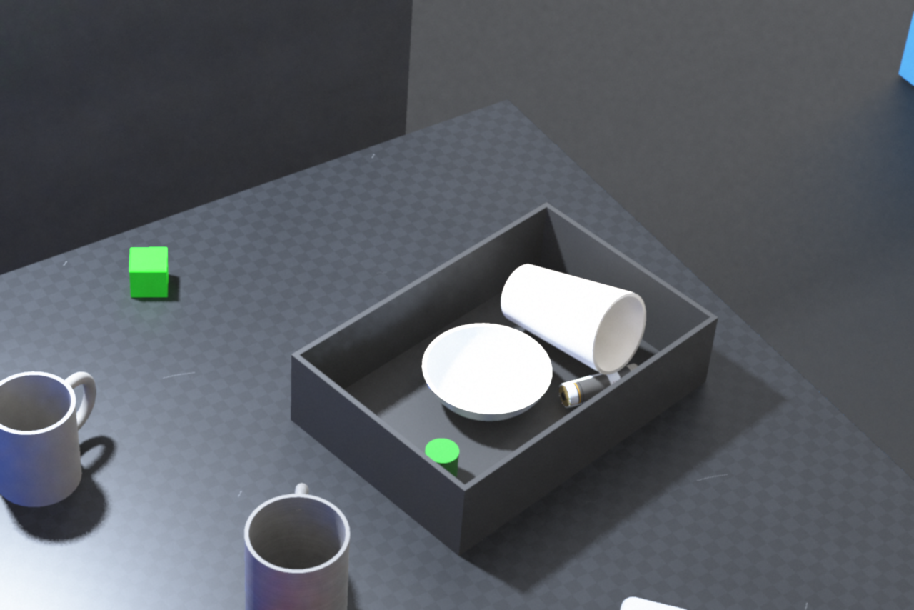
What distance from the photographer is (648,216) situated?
3280 mm

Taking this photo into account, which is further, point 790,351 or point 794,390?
point 790,351

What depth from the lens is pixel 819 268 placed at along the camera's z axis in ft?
10.535

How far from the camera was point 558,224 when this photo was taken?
6.120ft

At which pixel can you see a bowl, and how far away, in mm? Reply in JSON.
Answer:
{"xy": [486, 371], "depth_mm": 1804}

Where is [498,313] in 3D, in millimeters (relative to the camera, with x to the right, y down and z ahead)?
(37, 7, 1866)

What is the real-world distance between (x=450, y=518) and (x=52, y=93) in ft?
2.182

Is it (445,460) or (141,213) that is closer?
(445,460)

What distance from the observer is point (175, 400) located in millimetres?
1766

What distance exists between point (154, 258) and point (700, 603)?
571 mm

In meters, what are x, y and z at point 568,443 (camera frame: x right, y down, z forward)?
(0.089, 0.111, 1.692)

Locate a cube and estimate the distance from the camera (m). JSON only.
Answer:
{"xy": [148, 272], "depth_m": 1.838}

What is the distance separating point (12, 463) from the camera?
1638mm

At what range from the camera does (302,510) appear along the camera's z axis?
157.8 centimetres

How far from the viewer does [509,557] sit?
165.9 cm

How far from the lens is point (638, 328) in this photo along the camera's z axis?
1799mm

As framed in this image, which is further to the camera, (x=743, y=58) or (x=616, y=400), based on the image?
(x=743, y=58)

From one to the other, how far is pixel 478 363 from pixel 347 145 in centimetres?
56.8

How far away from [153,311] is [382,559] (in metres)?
0.346
